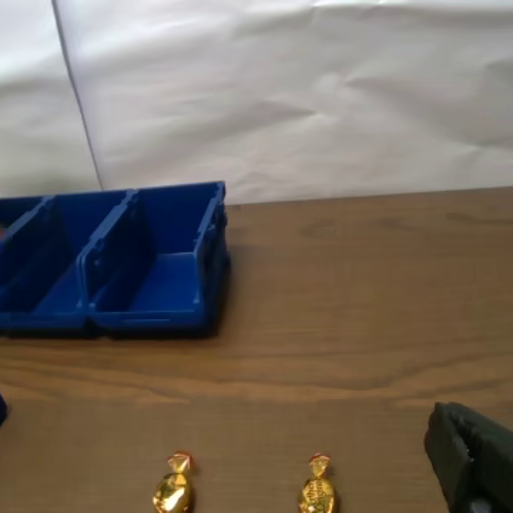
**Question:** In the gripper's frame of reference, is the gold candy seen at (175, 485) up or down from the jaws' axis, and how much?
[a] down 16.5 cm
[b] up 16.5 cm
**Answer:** [a]

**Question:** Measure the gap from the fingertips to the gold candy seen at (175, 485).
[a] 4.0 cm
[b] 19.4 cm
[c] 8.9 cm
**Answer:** [b]

